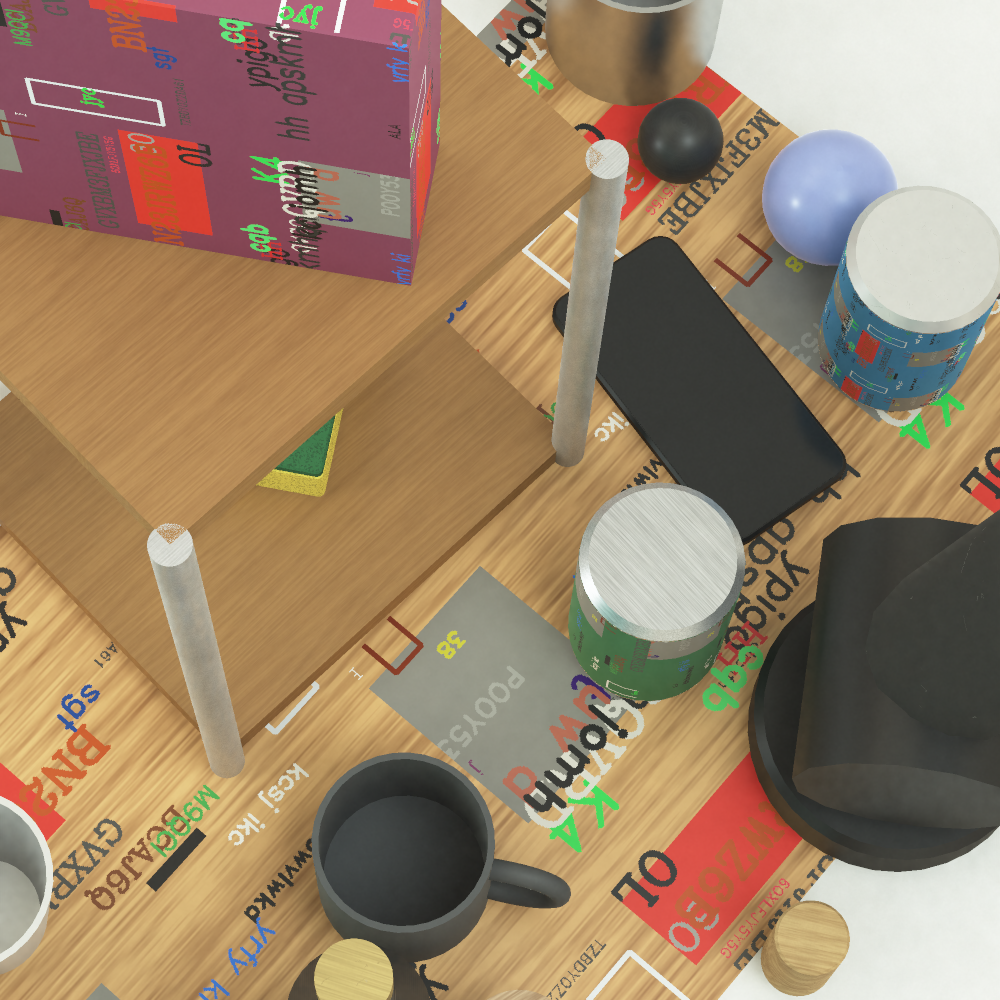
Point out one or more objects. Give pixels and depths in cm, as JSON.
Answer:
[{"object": "phone", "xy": [707, 392], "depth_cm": 143.4}]

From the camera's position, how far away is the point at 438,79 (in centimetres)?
106.0

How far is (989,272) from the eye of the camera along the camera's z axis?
134.7 centimetres

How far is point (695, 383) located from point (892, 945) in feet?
0.942

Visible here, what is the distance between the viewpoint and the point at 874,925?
136.0 cm

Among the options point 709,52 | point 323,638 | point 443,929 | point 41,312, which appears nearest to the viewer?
point 41,312

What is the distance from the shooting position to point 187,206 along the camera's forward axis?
1.067 meters

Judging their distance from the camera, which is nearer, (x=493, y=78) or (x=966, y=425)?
(x=493, y=78)

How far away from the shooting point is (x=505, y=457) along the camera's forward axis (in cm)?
141.2

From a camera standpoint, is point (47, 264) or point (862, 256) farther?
point (862, 256)

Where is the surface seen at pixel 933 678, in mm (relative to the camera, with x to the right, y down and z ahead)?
(177, 73, 1197)

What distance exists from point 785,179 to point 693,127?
56mm

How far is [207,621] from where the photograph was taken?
114.8cm

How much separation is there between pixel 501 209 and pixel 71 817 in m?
0.413

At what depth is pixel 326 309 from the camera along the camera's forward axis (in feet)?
3.600

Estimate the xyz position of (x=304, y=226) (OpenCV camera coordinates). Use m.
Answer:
(-0.071, -0.099, 1.065)

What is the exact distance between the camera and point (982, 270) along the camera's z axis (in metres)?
1.347

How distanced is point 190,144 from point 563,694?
0.454 metres
